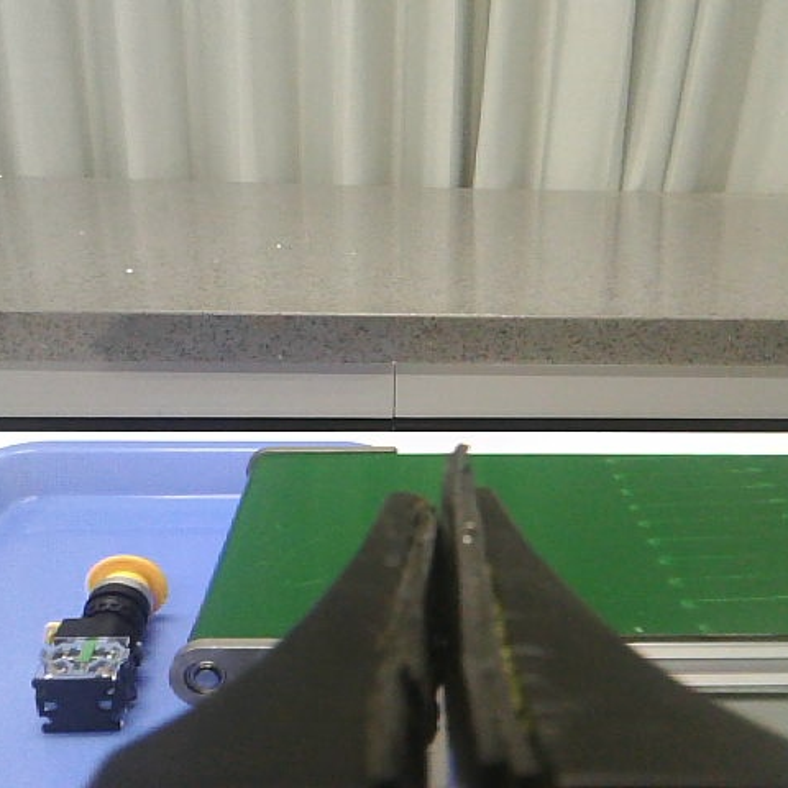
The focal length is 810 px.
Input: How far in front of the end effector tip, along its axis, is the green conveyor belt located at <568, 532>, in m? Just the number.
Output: 0.223
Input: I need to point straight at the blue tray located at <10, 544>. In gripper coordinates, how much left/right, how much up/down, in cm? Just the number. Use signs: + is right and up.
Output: -23.8, -18.7
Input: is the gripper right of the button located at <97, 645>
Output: yes
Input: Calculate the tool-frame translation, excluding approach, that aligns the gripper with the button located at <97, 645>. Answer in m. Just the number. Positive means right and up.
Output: -0.143, -0.166
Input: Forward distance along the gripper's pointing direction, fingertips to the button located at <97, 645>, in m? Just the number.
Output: 0.191
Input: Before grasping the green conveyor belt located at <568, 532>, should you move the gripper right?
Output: yes
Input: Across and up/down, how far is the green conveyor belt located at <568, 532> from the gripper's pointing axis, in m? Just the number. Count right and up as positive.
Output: 0.064, -0.132
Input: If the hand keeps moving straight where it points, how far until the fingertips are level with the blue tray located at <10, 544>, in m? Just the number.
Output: 0.303
